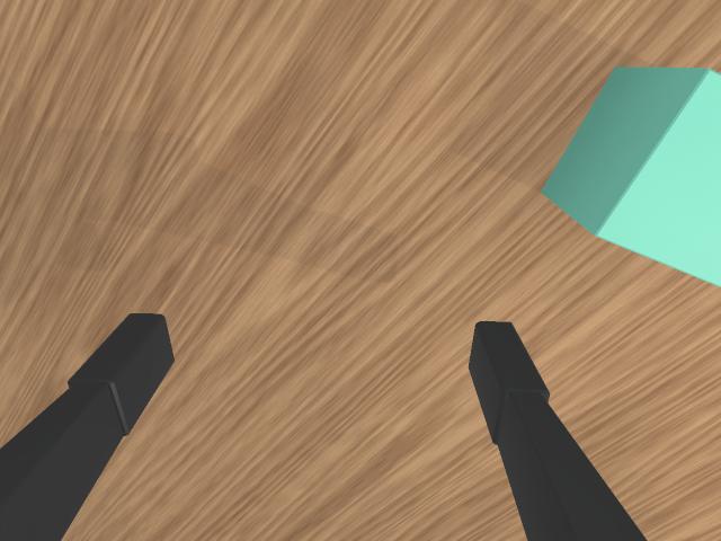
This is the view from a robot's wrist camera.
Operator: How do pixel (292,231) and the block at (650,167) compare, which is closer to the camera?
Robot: block at (650,167)
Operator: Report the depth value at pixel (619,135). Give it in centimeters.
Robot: 9.7
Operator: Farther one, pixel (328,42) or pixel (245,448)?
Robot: pixel (245,448)
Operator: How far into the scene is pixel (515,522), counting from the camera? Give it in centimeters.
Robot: 18.9
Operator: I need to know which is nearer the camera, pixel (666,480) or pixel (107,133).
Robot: pixel (107,133)
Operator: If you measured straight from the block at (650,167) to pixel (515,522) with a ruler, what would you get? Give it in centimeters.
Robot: 16.7
